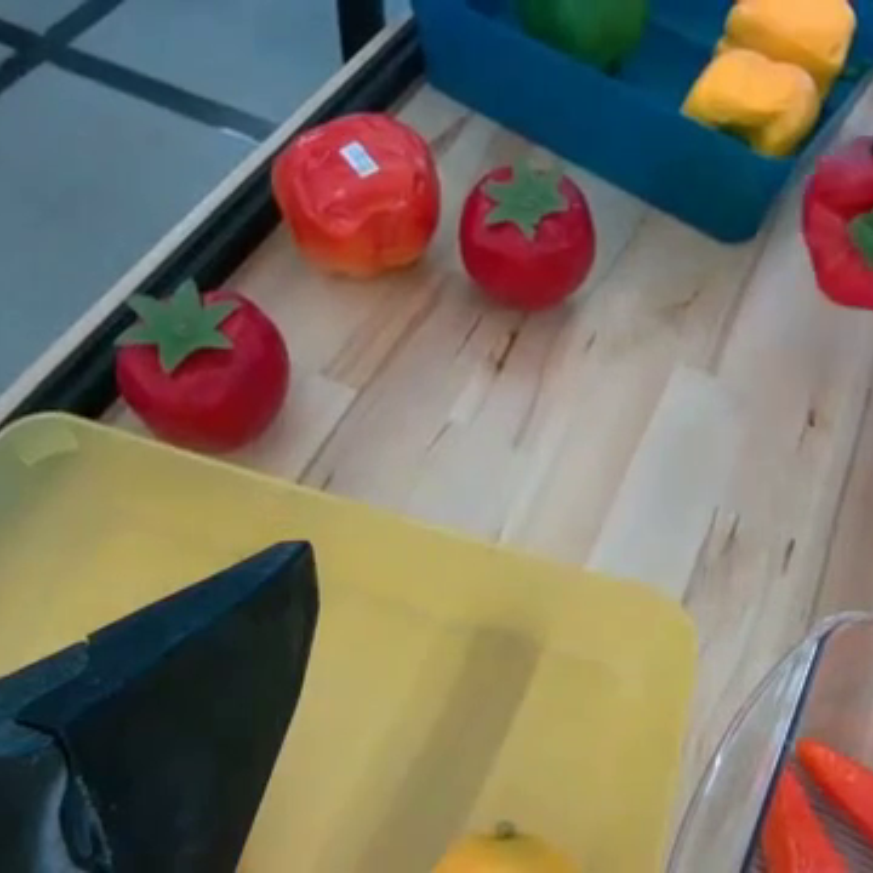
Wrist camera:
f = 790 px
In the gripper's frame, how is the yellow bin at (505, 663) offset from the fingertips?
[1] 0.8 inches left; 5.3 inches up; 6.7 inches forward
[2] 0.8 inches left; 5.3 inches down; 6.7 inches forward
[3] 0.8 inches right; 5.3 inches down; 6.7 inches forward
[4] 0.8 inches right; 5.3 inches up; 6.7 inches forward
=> 2
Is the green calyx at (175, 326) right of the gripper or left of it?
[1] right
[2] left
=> 2
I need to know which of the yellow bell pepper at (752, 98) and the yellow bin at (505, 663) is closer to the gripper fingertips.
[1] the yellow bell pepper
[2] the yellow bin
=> 2
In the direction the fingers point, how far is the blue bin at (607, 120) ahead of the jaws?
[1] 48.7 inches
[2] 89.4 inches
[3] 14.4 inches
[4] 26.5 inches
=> 3
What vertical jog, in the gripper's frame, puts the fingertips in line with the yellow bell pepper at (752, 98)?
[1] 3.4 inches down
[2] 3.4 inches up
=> 2
